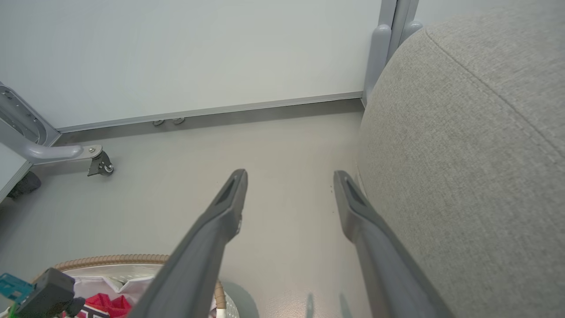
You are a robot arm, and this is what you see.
- camera to the spot at pixel (451, 201) distance pls
A rough figure will do.
- 15cm.
- camera to the spot at pixel (196, 62) distance pls
A rough figure will do.
- 51cm.
- camera to the basket at (111, 260) distance pls
A rough figure will do.
- 28cm.
- camera to the spot at pixel (364, 126) distance pls
A rough figure will do.
- 32cm.
- camera to the seat at (463, 155) distance pls
A rough figure will do.
- 15cm.
- camera to the spot at pixel (510, 32) distance pls
A rough figure will do.
- 16cm.
